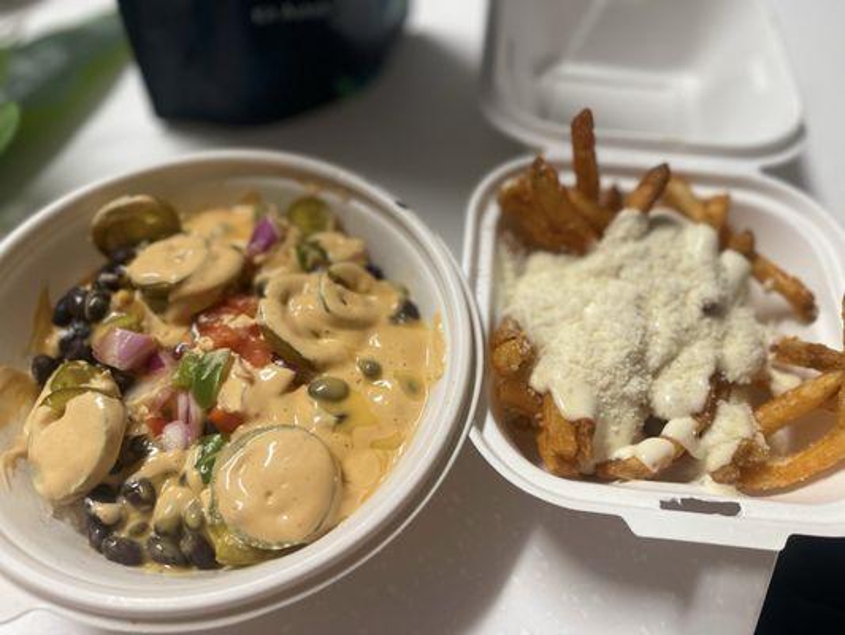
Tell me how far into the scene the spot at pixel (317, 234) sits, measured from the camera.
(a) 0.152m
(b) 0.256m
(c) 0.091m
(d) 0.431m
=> (d) 0.431m
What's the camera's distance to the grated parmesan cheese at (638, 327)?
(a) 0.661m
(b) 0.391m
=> (b) 0.391m
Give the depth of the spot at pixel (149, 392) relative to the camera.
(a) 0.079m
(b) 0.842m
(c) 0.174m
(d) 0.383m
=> (d) 0.383m
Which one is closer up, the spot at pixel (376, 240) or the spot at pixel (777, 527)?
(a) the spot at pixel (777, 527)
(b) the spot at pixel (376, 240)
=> (a) the spot at pixel (777, 527)
